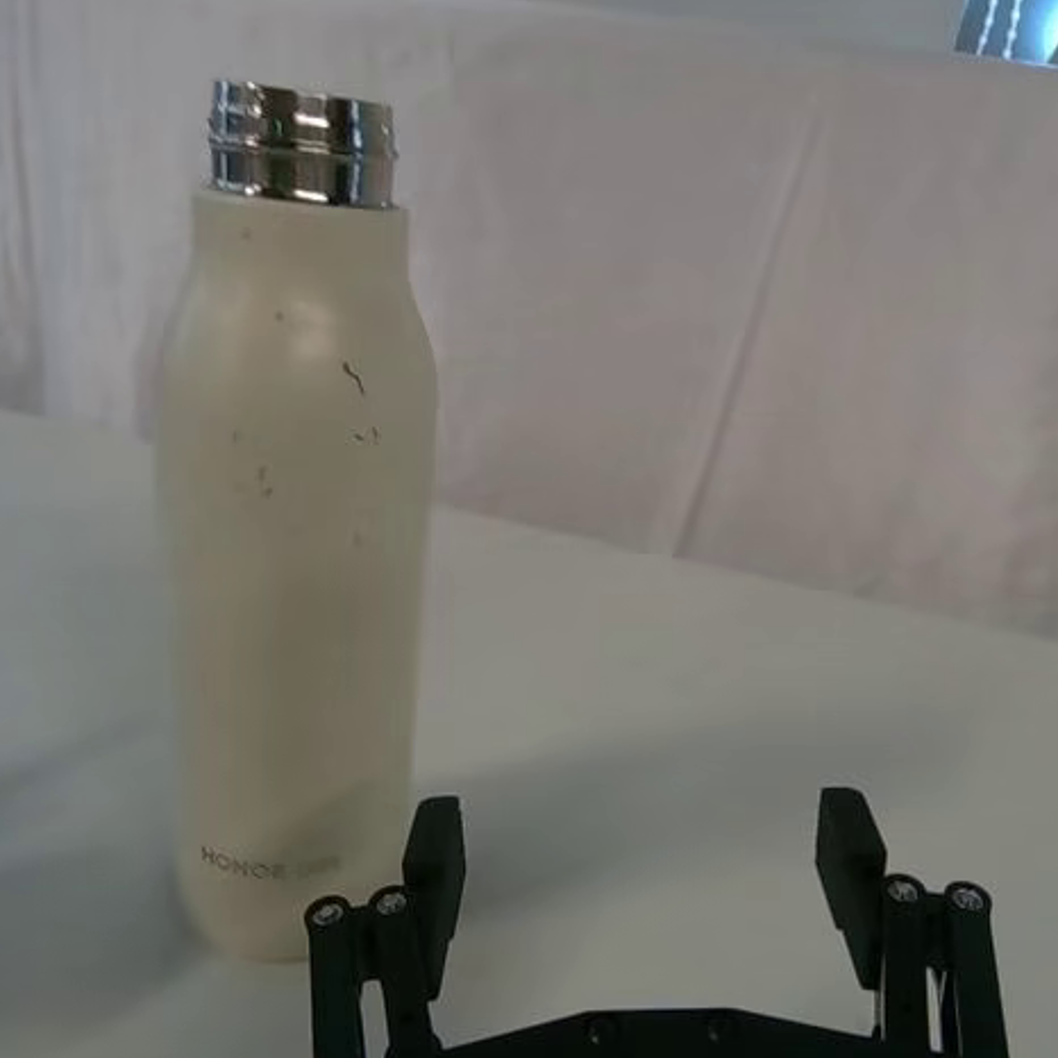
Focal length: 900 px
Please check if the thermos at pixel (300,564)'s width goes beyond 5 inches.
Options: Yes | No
No
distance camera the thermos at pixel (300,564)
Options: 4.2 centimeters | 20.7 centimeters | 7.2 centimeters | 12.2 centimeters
20.7 centimeters
